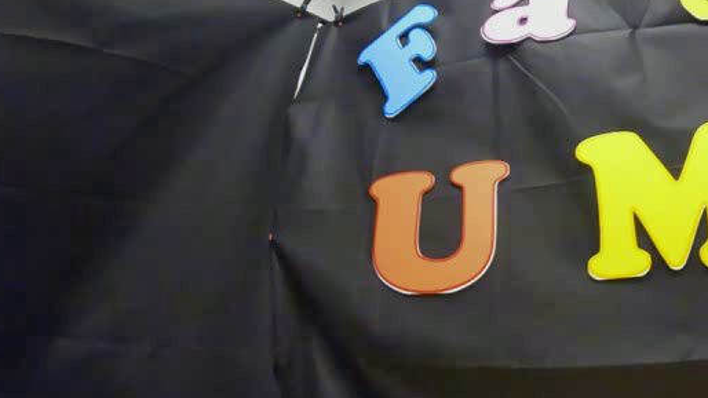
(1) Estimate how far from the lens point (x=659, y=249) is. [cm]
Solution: 53.5 cm
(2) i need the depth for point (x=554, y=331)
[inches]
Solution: 23.9 in
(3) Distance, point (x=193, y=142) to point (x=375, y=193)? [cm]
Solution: 46.9 cm
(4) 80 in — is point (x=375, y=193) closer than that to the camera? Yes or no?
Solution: yes
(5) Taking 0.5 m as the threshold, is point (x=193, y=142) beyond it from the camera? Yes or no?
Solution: yes
